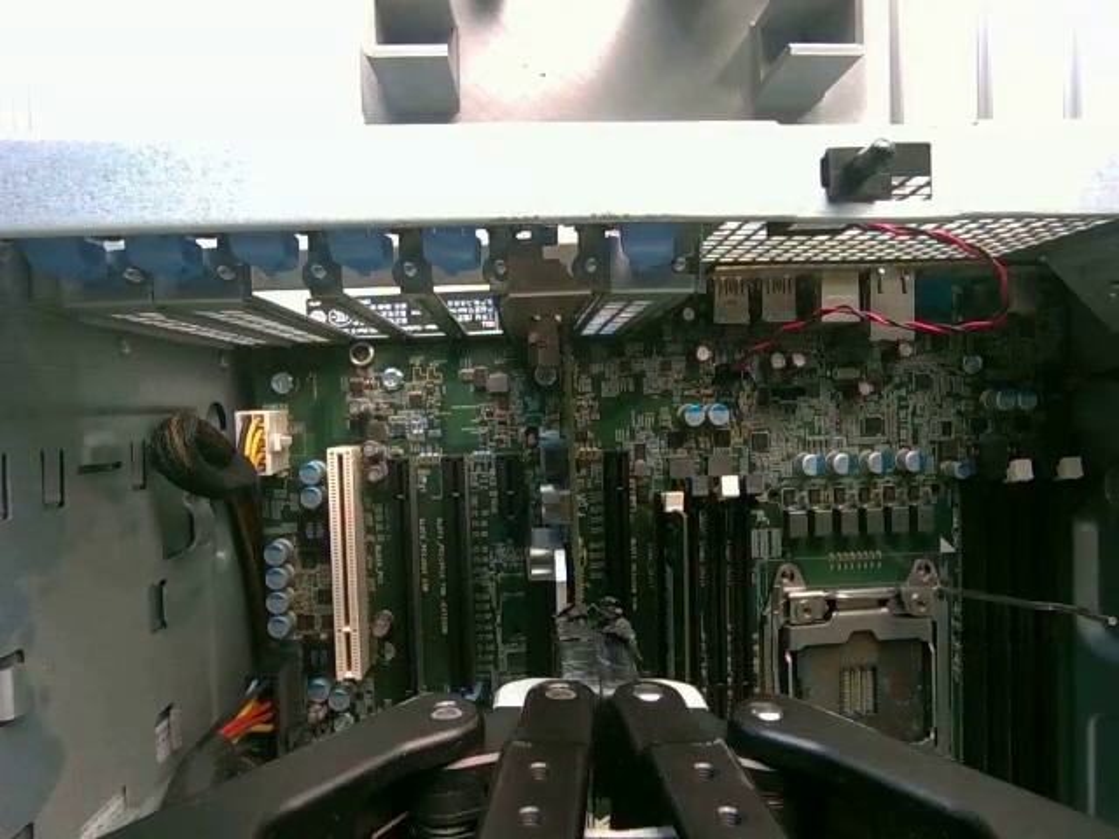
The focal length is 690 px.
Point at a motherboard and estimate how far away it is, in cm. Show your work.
Pixel: (701, 497)
Endpoints: (264, 513), (959, 513)
Size in pixels = 959 - 264 = 695 px
Actual size: about 27.3 cm
Distance = focal length * actual size / size in pixels = 690 * 27.3 / 695 = 27.1 cm
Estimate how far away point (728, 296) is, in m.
0.253
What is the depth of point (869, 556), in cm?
27.3
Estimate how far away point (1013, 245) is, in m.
0.220
